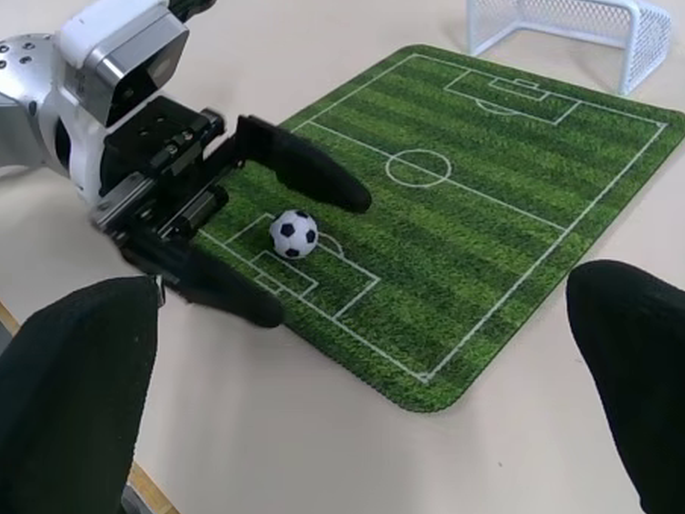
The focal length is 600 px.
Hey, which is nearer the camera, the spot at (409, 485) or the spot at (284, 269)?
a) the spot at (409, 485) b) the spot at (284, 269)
a)
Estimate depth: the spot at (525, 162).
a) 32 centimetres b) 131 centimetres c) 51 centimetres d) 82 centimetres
a)
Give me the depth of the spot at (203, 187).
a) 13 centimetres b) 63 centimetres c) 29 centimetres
c)
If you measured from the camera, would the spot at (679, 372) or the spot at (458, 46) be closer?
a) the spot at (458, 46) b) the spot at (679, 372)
b)
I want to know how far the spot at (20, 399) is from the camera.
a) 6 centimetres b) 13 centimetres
a)
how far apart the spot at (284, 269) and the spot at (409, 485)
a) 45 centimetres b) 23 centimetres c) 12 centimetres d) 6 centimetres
c)
